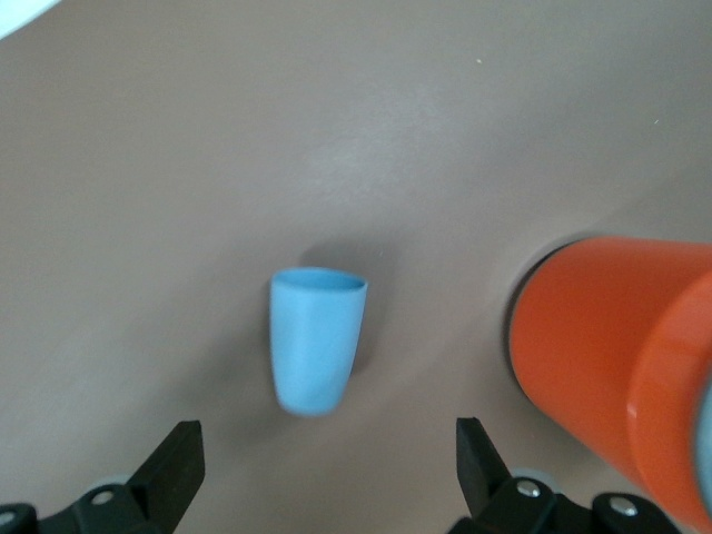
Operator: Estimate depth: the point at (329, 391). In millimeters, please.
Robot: 352 mm
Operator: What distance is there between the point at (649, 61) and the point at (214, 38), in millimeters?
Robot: 389 mm
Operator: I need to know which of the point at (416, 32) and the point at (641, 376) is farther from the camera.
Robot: the point at (416, 32)
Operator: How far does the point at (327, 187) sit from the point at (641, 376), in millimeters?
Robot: 267 mm
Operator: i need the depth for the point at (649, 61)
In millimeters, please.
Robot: 391 mm
